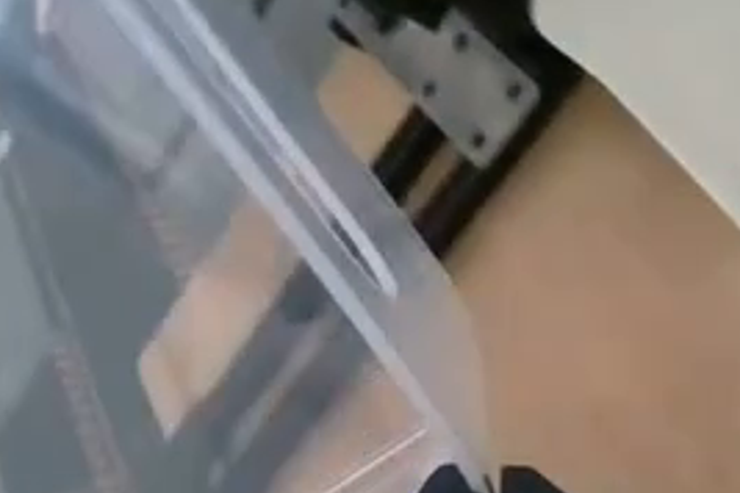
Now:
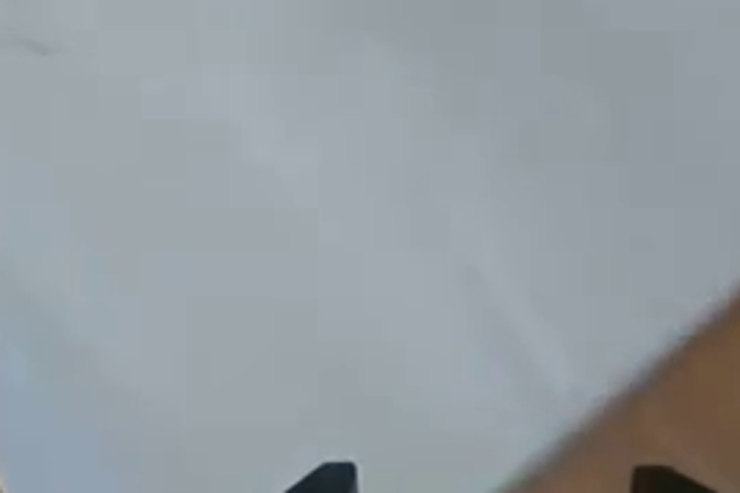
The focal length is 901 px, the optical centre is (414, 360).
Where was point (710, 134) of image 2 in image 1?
out of view
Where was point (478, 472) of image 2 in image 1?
out of view
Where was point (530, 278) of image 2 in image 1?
out of view
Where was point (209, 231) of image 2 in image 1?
out of view
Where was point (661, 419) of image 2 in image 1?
out of view
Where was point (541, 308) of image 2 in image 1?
out of view
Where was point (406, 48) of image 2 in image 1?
out of view
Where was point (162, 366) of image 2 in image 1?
out of view
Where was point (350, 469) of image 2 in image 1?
on the gripper
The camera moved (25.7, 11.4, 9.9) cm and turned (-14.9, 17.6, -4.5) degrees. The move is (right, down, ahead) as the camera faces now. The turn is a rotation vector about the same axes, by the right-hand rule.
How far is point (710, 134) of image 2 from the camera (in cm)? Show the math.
Same point in image 1: out of view, so can't triangulate
Estimated depth ~ 16.4 cm
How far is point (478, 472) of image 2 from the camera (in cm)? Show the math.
Same point in image 1: out of view, so can't triangulate
Estimated depth ~ 18.3 cm
